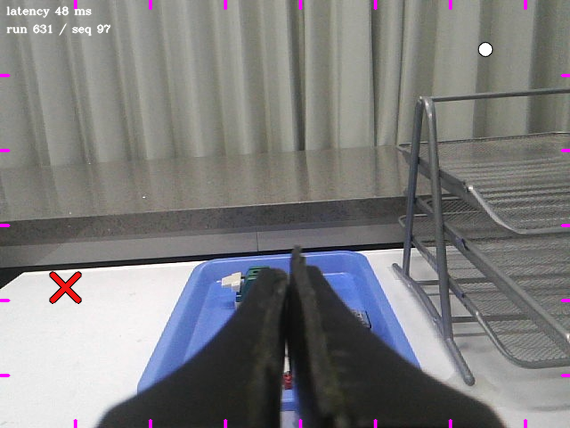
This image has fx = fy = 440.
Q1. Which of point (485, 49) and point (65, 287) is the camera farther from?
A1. Probably point (485, 49).

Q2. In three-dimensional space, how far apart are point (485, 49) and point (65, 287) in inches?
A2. I get 47.6 inches.

